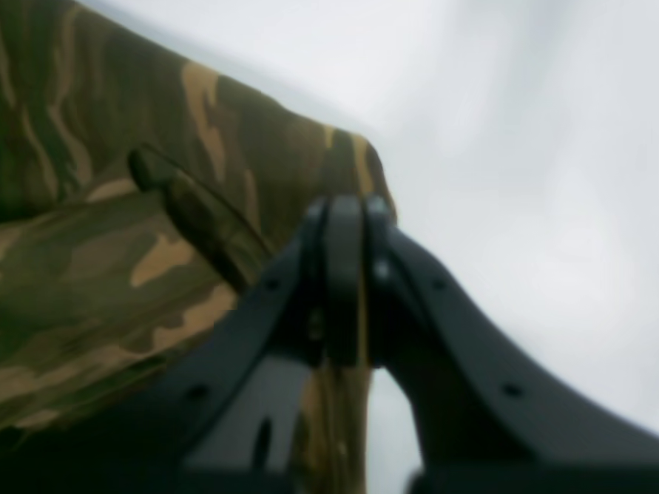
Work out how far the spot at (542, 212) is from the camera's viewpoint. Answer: roughly 16.7 cm
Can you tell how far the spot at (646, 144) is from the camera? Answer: roughly 15.5 cm
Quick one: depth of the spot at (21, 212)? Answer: roughly 19.4 cm
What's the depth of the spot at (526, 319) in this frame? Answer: roughly 17.0 cm
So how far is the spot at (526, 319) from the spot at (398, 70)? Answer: roughly 12.1 cm
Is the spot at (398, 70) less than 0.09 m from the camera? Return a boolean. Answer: false
